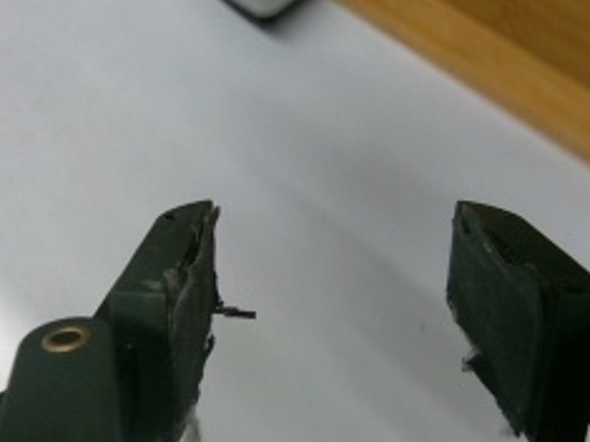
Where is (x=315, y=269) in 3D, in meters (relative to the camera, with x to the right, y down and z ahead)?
(0.007, 0.017, 0.194)

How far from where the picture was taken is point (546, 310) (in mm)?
73

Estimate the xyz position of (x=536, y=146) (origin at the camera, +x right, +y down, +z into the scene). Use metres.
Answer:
(0.089, -0.028, 0.202)

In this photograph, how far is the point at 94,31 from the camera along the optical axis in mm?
224

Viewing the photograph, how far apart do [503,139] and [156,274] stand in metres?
0.165

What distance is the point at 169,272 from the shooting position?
2.99 inches

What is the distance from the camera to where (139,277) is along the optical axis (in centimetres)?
7.4

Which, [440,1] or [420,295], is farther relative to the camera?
[440,1]

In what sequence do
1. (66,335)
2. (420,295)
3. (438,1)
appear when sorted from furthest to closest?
(438,1) → (420,295) → (66,335)

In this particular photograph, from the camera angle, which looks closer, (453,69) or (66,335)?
(66,335)

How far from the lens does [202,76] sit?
21.6 centimetres

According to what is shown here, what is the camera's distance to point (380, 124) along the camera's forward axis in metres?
0.207

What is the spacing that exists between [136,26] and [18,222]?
0.303 feet

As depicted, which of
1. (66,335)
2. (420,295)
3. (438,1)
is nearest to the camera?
(66,335)

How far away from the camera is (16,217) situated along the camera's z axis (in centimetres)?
20.3

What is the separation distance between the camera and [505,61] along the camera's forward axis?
20.4 cm

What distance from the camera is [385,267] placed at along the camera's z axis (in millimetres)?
193

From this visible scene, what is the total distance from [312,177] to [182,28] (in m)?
0.085

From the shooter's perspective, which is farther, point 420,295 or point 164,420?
point 420,295

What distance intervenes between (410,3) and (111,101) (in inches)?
4.89

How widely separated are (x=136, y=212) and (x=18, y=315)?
5.5cm

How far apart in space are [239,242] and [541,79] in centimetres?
12.6

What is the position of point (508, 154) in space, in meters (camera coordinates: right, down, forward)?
(0.079, -0.025, 0.202)
